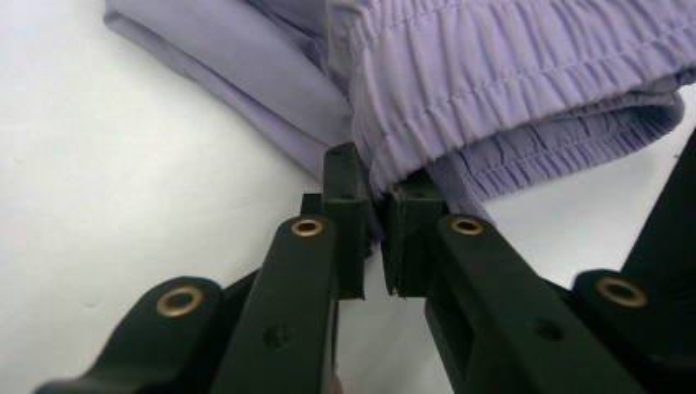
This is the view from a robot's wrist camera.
Prompt: quick check: pixel 143,215 or pixel 470,311 closer to cam?
Response: Pixel 470,311, by the look of it.

Prompt: Pixel 358,186 closer than pixel 25,41?
Response: Yes

Prompt: How far is the gathered waistband at 508,74 from where the picture was taken? A rough figure will do.
Response: Looks like 8cm.

